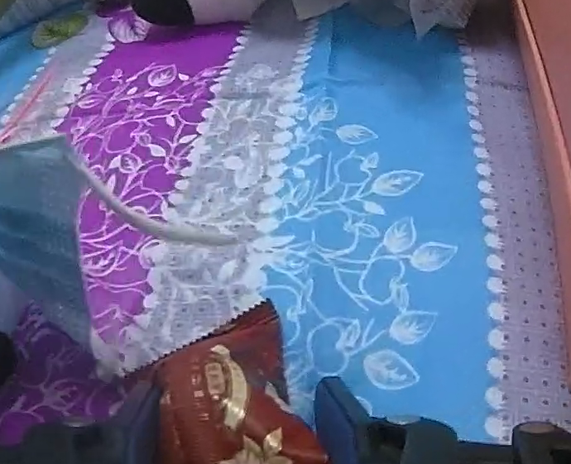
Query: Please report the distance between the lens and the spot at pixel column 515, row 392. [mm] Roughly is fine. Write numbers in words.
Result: one hundred sixty millimetres
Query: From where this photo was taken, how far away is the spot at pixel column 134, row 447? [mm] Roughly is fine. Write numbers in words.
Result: ninety-six millimetres
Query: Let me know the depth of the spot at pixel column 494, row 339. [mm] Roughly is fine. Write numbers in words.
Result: one hundred seventy-two millimetres
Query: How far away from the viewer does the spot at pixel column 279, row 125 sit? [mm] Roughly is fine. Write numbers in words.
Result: two hundred fifty-five millimetres
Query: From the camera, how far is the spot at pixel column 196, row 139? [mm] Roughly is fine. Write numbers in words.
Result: two hundred fifty-nine millimetres
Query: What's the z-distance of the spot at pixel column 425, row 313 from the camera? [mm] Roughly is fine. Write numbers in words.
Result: one hundred eighty-two millimetres
